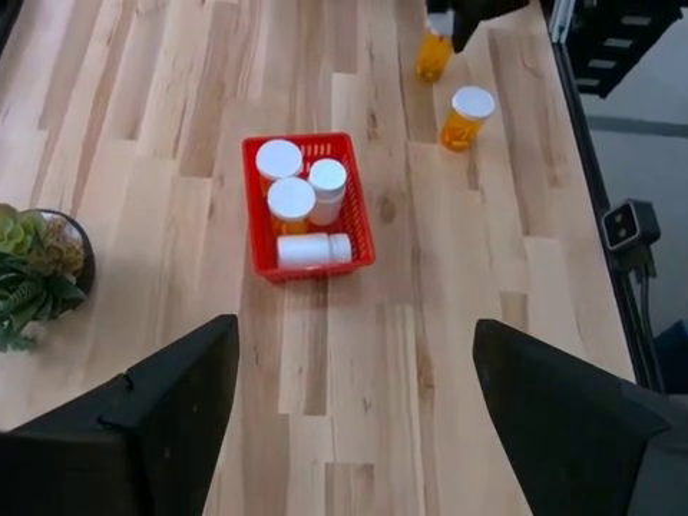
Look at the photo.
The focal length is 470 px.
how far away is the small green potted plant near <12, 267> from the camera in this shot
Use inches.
13 in
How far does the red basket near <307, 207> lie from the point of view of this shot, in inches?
17 in
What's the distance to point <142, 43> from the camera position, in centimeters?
58 cm
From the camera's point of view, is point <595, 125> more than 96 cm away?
yep
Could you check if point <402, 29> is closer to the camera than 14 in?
nope
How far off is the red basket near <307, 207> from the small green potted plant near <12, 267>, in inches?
10 in
